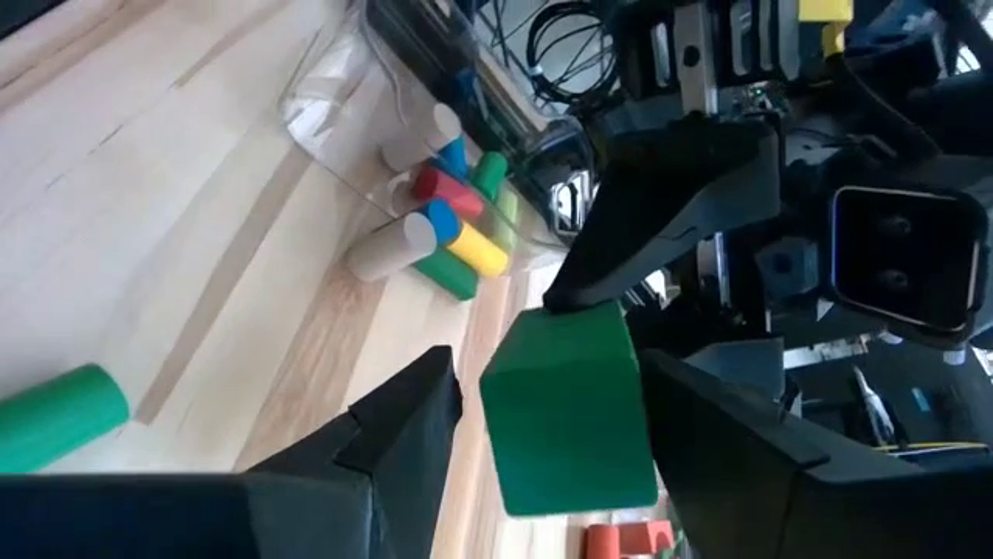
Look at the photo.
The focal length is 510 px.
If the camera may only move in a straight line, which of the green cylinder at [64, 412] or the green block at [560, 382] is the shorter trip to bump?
the green block
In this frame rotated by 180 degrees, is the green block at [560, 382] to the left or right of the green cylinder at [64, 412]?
left
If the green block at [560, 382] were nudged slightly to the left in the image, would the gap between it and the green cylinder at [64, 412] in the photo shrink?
yes
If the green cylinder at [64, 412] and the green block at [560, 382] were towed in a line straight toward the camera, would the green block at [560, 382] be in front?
yes
